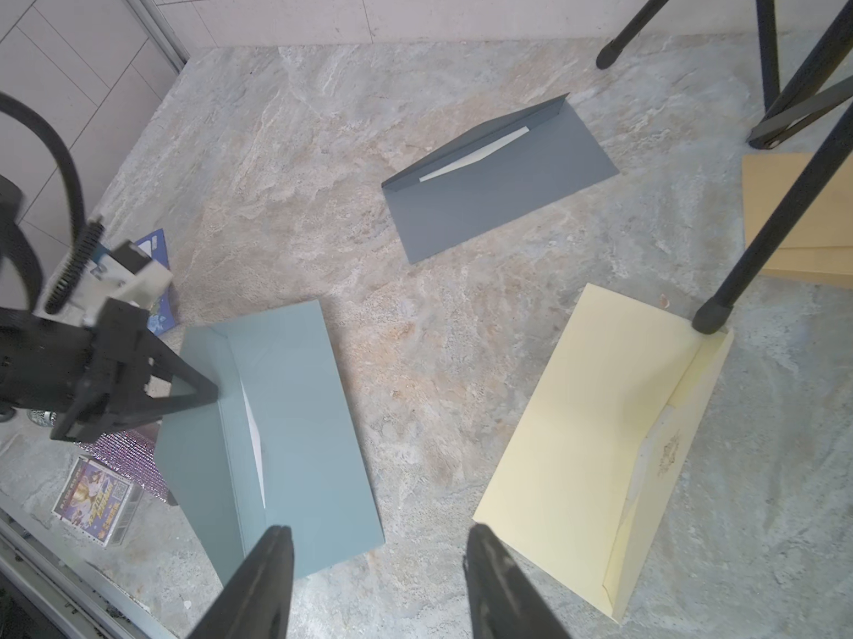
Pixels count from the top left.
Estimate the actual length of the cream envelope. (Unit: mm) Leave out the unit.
221
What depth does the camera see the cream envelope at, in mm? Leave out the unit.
292
